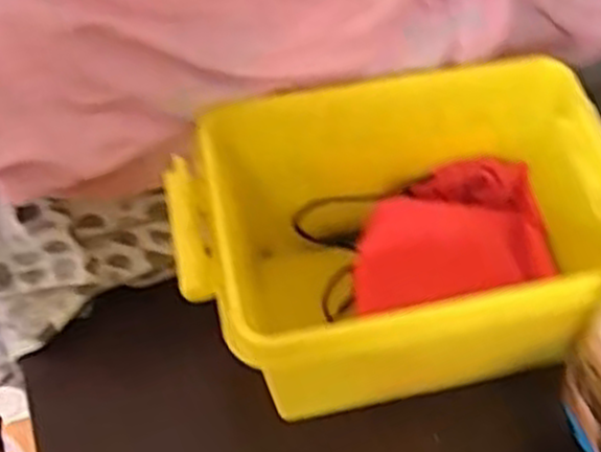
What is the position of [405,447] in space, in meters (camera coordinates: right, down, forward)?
(0.092, 0.195, 0.711)

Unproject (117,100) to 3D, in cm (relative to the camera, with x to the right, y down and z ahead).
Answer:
(-11.7, -8.0, 55.6)

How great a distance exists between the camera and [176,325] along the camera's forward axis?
0.738m

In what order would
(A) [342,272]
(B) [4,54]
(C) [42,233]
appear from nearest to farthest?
(B) [4,54] → (C) [42,233] → (A) [342,272]

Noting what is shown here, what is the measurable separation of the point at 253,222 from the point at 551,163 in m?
0.236

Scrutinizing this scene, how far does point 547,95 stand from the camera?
576 mm

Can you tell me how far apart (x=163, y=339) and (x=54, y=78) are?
10.84 inches

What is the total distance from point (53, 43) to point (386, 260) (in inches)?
10.29

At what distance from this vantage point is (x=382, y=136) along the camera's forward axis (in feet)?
2.045

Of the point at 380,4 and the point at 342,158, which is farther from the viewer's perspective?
the point at 342,158

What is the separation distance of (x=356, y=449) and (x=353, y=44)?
35.8 cm

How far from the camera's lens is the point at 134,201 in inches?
25.47

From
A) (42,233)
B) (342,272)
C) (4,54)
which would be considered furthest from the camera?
(342,272)

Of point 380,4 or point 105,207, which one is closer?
point 380,4

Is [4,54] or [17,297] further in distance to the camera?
[17,297]

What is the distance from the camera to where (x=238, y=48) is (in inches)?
22.14

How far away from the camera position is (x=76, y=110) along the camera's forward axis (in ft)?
1.809

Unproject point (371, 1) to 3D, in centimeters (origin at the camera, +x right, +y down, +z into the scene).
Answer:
(4.8, -14.9, 56.1)

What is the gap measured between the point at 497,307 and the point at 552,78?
18.4 cm

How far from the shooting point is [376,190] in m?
0.661

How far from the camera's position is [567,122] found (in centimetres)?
57.5

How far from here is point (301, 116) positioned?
0.596m

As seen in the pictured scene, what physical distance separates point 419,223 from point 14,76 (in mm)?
285
